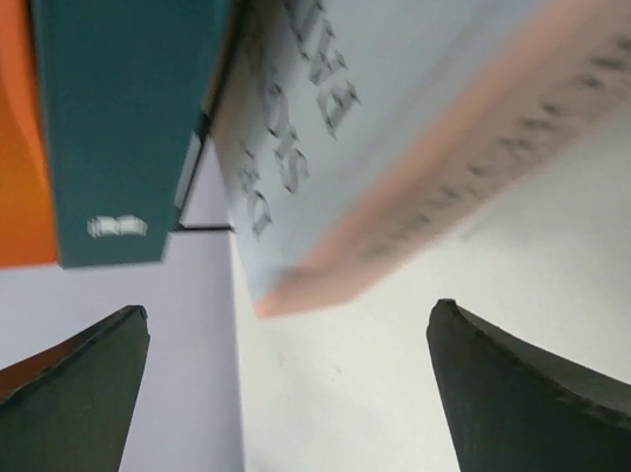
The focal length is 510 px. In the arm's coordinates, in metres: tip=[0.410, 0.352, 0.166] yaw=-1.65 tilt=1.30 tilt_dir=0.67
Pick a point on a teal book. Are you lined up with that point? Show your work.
Teal book: pixel (127, 20)
Spot straight below the gripper: (605, 272)
Error right in the image ~ 0.019 m (measured parallel to the ground, though from here the point appears left of the landing spot)
Error up in the image ~ 0.070 m
Image right, in the arm's axes = (cos(yaw), sin(yaw)) = (cos(-1.65), sin(-1.65)) = (-0.079, -0.997)
Image up, in the arm's axes = (-sin(yaw), cos(yaw)) = (0.997, -0.079)
Move = error right * image right + error up * image up = 0.019 * (-0.079, -0.997) + 0.070 * (0.997, -0.079) = (0.068, -0.024) m
Goal = tip + move = (0.410, 0.352) + (0.068, -0.024) = (0.478, 0.328) m
Distance to move = sqrt(0.068**2 + (-0.024)**2) = 0.072 m
Lined up (within 0.02 m)? 0.072 >= 0.02, so no
